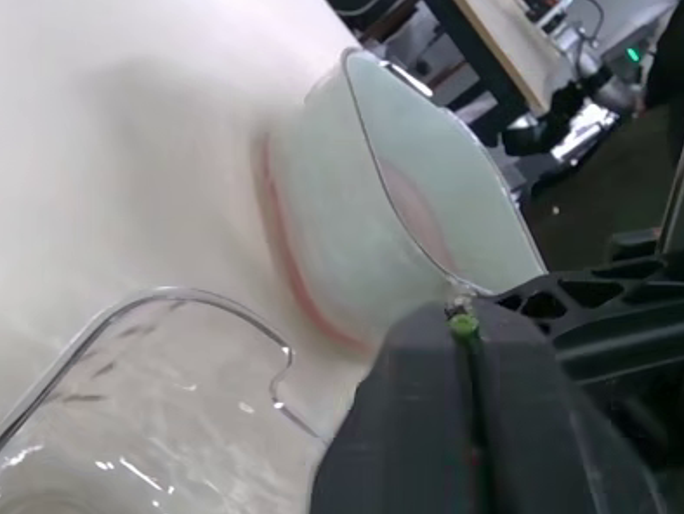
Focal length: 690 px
Please compute the straight-line distance between the surface at (533, 396) and the surface at (417, 252).
A: 113.8 centimeters
B: 51.8 centimeters
C: 23.6 centimeters
C
Depth reading at the surface at (417, 252)?
A: 42.6 centimeters
B: 30.2 centimeters
B
Give me the difference in range between the surface at (355, 70) and the surface at (84, 44), the first being farther.
A: 1.5 centimeters
B: 5.3 centimeters
C: 2.8 centimeters
D: 0.8 centimeters
B
